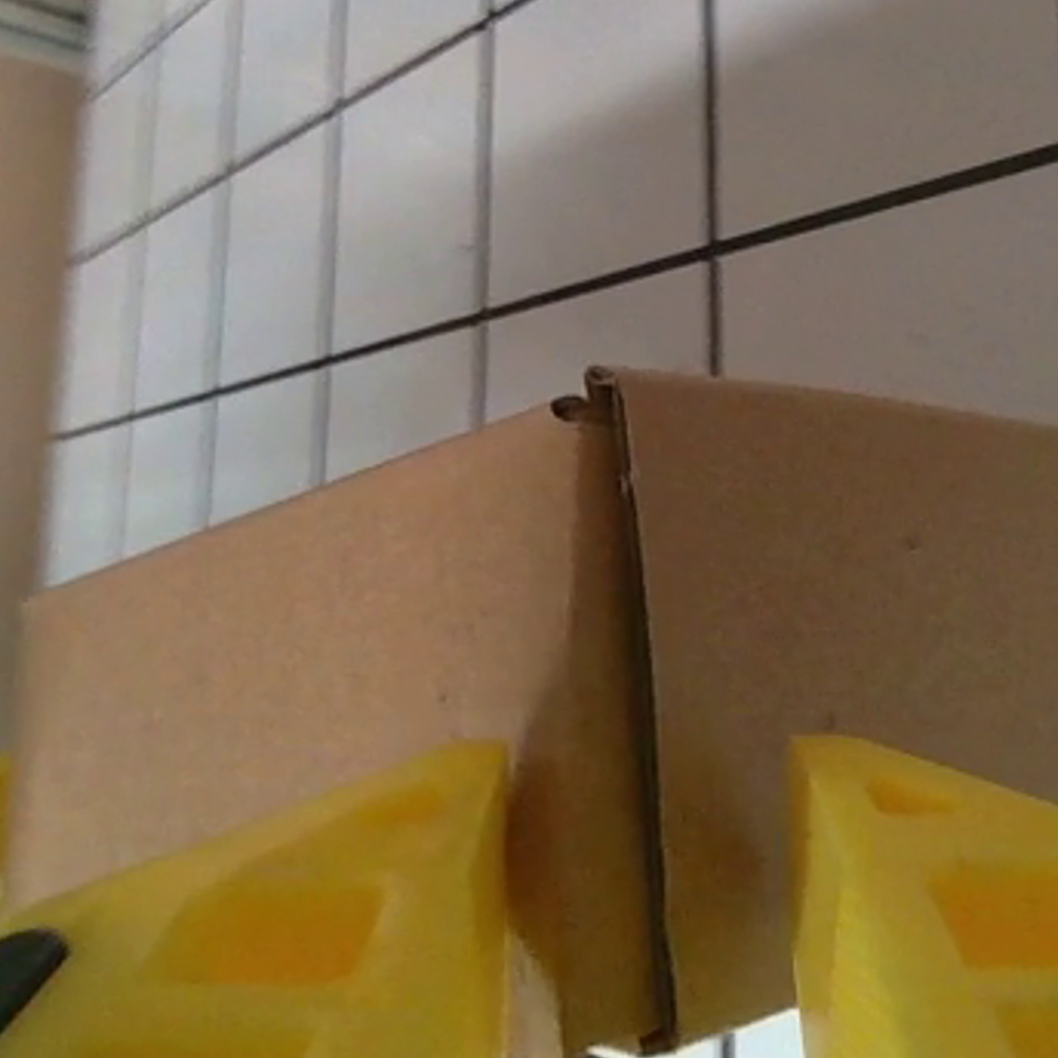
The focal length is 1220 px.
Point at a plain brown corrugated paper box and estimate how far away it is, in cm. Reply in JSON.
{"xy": [650, 582], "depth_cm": 9.6}
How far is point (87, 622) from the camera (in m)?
0.17
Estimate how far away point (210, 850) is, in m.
0.07
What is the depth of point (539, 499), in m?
0.10
